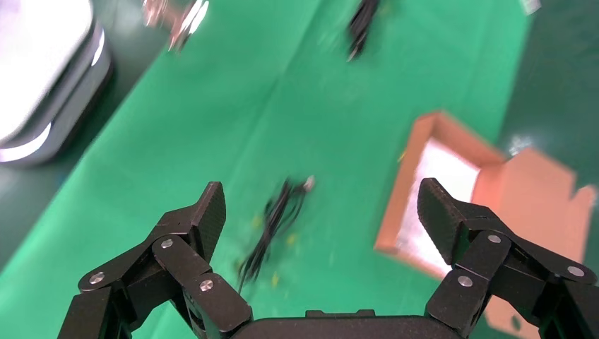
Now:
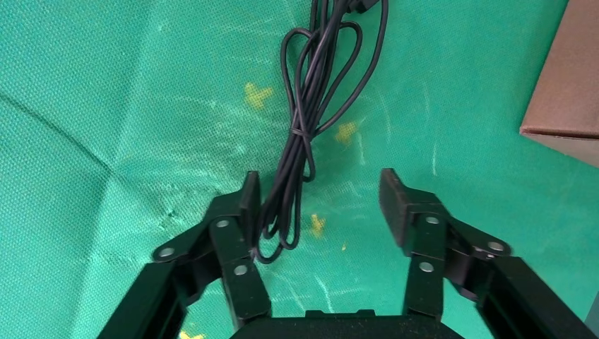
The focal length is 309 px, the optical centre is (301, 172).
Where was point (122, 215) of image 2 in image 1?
hidden
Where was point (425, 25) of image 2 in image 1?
[327, 198]
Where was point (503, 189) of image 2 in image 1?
[371, 276]
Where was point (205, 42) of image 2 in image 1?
[240, 200]
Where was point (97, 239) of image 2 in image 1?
hidden
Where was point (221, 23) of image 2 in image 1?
[247, 194]
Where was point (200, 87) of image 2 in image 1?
[236, 216]
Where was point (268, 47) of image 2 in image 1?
[263, 203]
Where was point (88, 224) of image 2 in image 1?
hidden
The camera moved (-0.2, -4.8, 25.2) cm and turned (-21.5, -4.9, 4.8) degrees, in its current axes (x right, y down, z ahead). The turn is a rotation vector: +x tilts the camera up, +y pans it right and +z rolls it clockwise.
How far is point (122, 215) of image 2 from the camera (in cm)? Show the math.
Same point in image 1: hidden, so can't triangulate
Estimated depth ≈ 15.6 cm
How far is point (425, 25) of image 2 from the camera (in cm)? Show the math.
Same point in image 1: (327, 198)
Lens distortion: small
Corrected for the turn = (327, 198) rotated by (21.5, 4.9, -4.8) degrees = (353, 75)
Disparity in x = 353 − 425 = -72 px
Pixels from centre = 353 − 301 = 52 px
Depth = (focal length × move right − pixels from centre × move ahead) / disparity = (309 × (-0.2) − 52 × 25.2) / (-72) = (-61.8 − 1310.4) / (-72) = -1372.2 / (-72) = 19.1 cm
